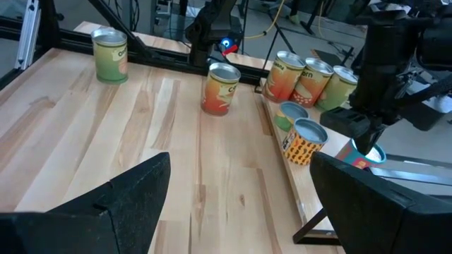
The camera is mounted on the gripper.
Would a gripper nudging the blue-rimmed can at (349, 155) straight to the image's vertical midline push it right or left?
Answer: left
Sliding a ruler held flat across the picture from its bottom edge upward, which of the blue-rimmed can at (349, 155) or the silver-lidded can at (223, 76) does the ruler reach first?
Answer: the blue-rimmed can
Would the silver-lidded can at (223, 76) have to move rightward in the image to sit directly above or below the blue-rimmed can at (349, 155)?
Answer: yes
